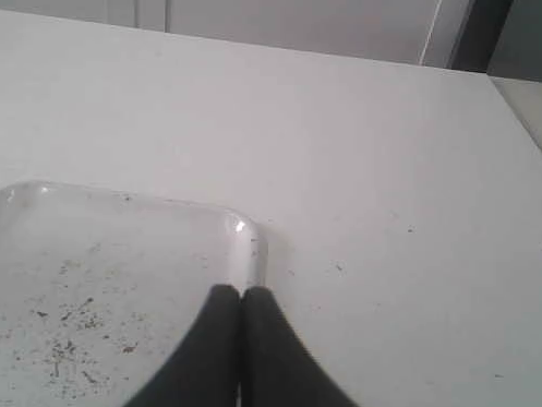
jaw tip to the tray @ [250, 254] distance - 9.7 inches
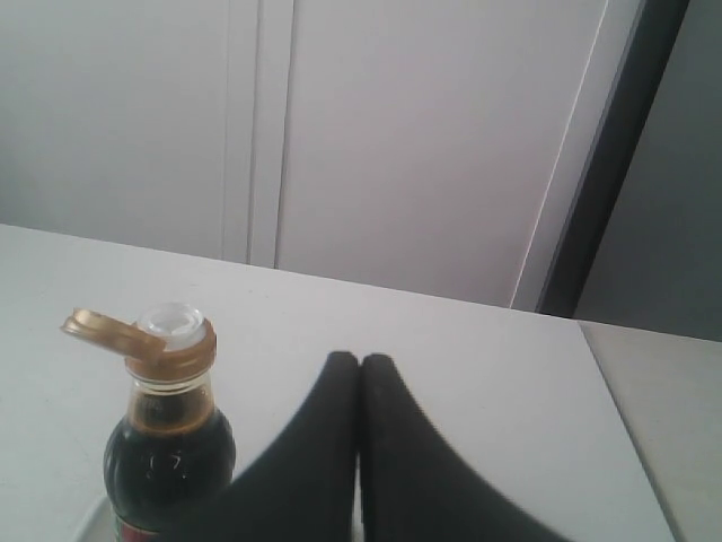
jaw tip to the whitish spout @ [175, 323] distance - 6.5 inches
